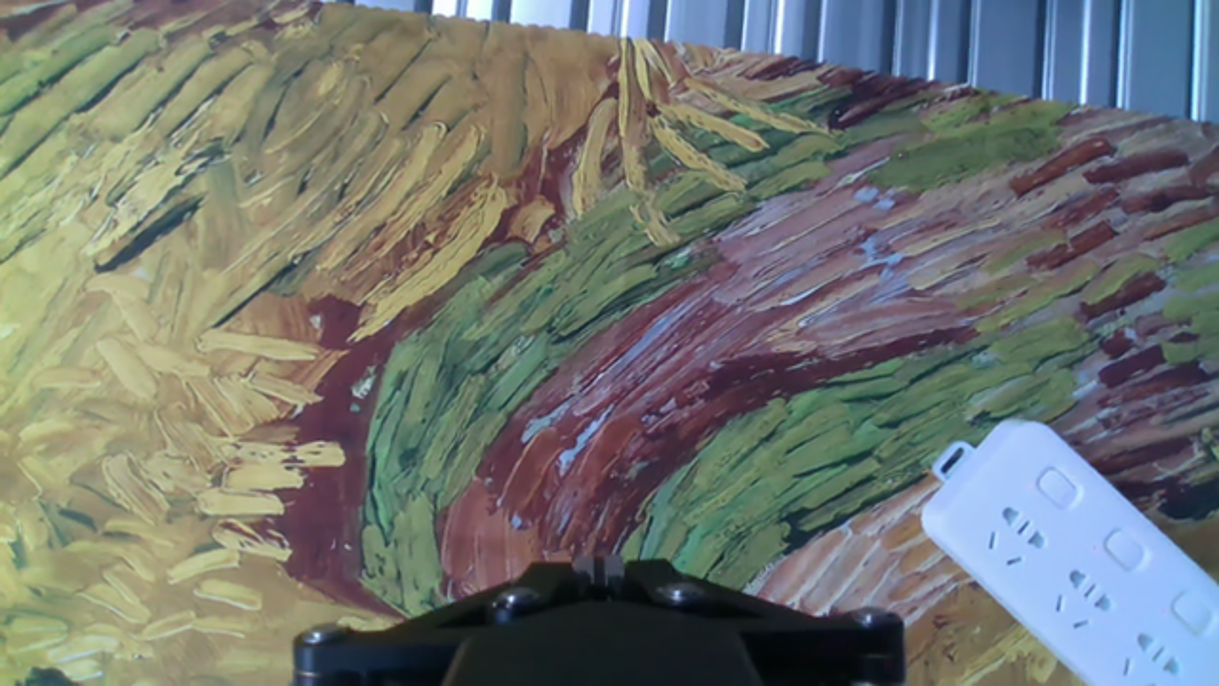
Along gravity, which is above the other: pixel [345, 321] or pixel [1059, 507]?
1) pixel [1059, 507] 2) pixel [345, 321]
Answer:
1
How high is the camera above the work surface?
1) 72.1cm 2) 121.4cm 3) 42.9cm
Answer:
3
